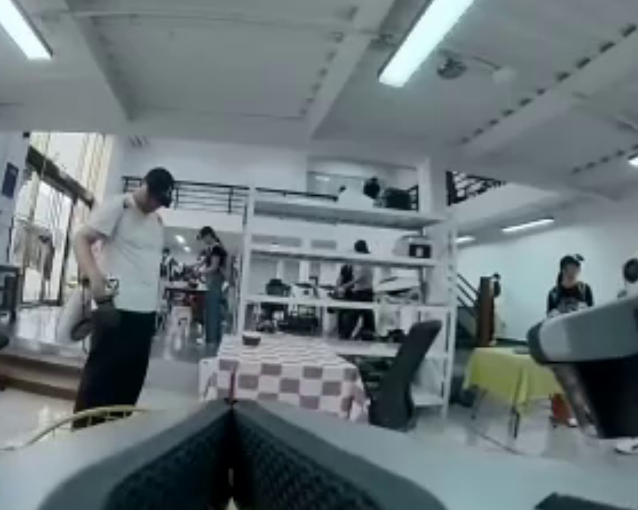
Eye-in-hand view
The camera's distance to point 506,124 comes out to 3.7 m.
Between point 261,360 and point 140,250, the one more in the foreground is point 261,360.
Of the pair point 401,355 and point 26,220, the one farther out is point 26,220.
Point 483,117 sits 3.8 m from the camera.
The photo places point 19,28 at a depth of 1.4 m.
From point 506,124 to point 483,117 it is 0.3 m.
